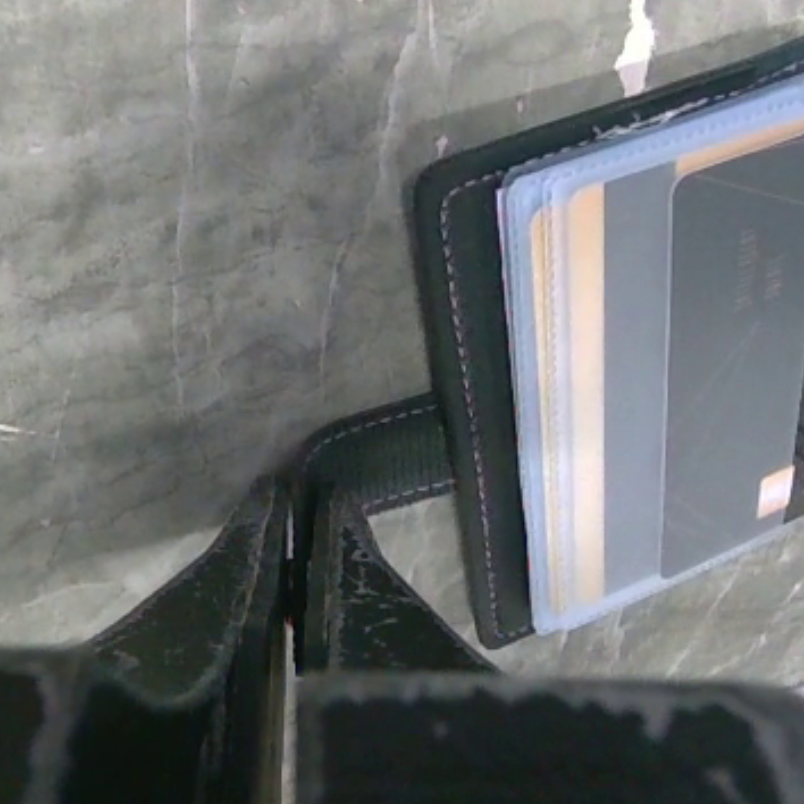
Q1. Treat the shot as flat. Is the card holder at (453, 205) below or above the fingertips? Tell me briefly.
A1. In the shot, the card holder at (453, 205) is above the fingertips.

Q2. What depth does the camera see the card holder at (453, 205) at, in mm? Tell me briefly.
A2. Relative to the camera, the card holder at (453, 205) sits at a depth of 128 mm.

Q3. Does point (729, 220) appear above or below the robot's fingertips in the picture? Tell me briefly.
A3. Point (729, 220) appears above the robot's fingertips in the picture.

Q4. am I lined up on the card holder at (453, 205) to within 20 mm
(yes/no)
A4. No.

